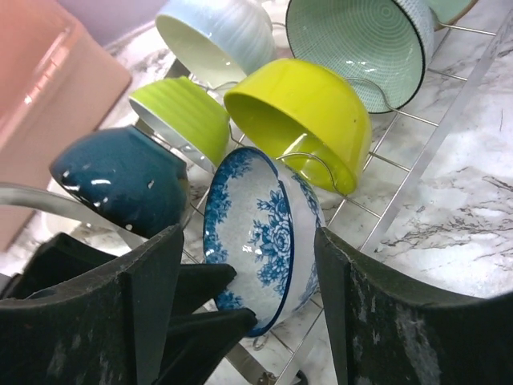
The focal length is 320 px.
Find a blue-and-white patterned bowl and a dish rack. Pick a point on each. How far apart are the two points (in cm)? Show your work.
Blue-and-white patterned bowl: pixel (264, 216), depth ≈ 23.6 cm
Dish rack: pixel (241, 358), depth ≈ 21.8 cm
Offset across the image ≈ 10.0 cm
Depth offset = 23.6 - 21.8 = 1.8 cm
Total distance = √(offset across the image² + depth offset²) = √(10.0² + 1.8²) = 10.2 cm
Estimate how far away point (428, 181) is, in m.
0.256
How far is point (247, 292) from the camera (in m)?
0.227
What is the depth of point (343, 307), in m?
0.098
